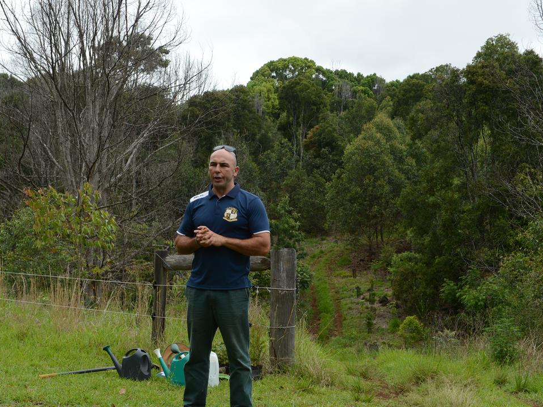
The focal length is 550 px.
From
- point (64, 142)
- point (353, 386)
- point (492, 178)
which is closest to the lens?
point (353, 386)

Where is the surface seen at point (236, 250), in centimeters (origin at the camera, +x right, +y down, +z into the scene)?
(-23, 31, 359)

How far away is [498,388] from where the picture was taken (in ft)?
18.8

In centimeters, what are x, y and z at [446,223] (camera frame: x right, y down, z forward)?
(744, 83, 2316)

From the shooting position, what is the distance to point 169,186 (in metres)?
20.0

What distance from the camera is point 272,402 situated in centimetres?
469

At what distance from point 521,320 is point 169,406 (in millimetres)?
10141

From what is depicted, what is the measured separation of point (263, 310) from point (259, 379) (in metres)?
1.67

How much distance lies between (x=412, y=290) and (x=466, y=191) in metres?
4.94

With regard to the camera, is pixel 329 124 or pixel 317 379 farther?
pixel 329 124

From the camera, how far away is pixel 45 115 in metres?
14.5

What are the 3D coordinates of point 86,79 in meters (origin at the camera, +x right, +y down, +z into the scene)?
(-3.73, -2.50, 11.21)

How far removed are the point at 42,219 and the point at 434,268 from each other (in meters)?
18.3

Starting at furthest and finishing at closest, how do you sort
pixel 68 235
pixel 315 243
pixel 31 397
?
pixel 315 243
pixel 68 235
pixel 31 397

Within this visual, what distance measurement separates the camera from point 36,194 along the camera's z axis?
8984 mm

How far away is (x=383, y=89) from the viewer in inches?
2474

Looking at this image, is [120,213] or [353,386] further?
[120,213]

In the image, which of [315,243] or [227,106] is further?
[315,243]

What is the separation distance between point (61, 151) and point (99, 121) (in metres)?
1.63

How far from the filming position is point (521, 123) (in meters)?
22.2

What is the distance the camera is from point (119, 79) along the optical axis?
11011 mm

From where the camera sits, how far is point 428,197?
83.4ft

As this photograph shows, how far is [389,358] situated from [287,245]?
2319 cm
